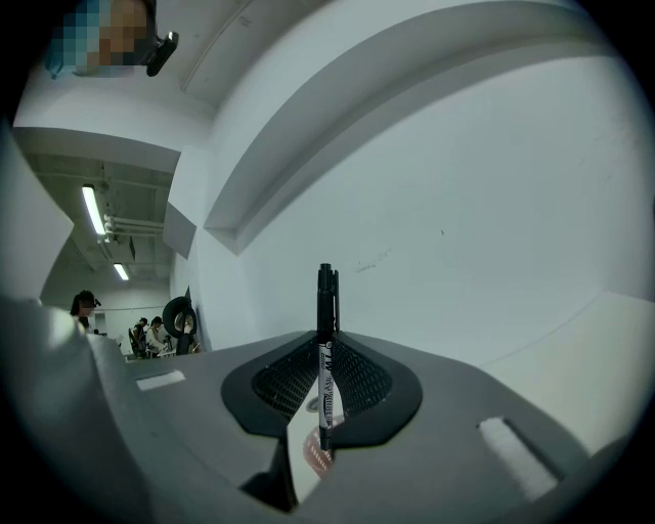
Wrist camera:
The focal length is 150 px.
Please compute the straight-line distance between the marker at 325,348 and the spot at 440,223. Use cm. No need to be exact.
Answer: 31
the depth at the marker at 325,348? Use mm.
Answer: 102
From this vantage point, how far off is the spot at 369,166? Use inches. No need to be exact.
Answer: 14
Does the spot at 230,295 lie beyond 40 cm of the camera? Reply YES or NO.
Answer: YES
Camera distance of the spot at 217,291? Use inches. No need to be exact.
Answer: 23
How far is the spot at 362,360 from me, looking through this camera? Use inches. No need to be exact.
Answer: 3
